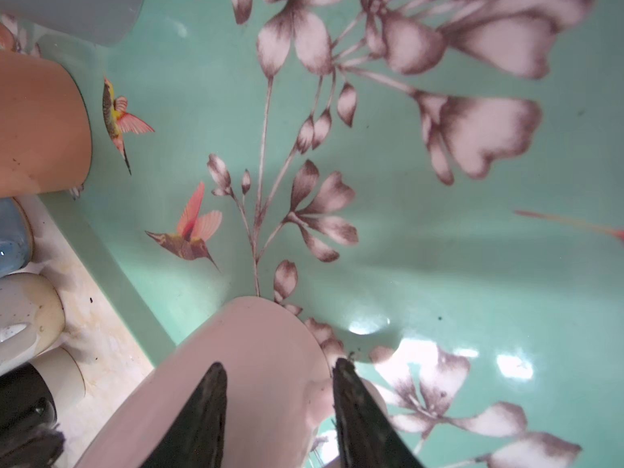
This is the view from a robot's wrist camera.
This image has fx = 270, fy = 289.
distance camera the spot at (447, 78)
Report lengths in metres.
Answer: Approximately 0.099 m.
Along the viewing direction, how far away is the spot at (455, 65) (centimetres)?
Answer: Approximately 9.7 cm.
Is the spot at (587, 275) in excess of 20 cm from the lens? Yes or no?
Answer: No.
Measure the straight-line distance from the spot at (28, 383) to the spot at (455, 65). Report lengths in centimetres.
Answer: Approximately 42.6 cm.
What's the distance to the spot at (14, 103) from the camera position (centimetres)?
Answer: Approximately 13.5 cm.
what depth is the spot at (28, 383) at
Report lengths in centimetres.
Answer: Approximately 25.3 cm.
